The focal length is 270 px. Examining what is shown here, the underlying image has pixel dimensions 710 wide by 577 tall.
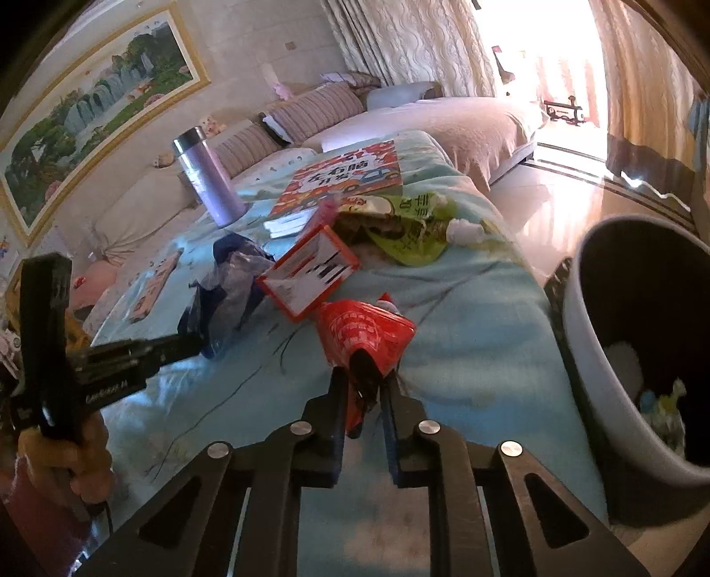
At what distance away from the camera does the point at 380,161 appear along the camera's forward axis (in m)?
0.318

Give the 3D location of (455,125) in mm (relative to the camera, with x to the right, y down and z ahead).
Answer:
(381, -713, 868)

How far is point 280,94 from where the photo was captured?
5.680 feet

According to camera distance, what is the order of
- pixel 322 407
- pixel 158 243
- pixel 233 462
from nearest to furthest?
pixel 233 462
pixel 322 407
pixel 158 243

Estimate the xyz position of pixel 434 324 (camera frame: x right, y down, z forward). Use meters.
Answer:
(0.045, 0.011, 0.162)

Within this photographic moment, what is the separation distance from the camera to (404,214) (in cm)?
21.9

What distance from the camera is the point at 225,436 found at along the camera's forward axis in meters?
0.156

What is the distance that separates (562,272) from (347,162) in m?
0.313

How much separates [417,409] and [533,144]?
5.856 ft

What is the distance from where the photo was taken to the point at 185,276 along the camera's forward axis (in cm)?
36.4

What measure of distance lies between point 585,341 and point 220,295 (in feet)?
0.757

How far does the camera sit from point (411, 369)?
148mm

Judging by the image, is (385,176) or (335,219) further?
(385,176)

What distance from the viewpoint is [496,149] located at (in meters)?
0.921

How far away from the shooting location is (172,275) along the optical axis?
0.395 meters

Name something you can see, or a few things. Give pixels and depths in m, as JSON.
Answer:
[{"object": "red carton", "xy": [309, 278], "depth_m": 0.175}, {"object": "green pouch", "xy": [408, 229], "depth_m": 0.216}, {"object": "bin", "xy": [590, 355], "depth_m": 0.087}, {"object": "red packet", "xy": [366, 335], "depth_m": 0.109}]

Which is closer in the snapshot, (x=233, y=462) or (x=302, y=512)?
(x=233, y=462)

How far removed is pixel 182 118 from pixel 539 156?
100.46 inches
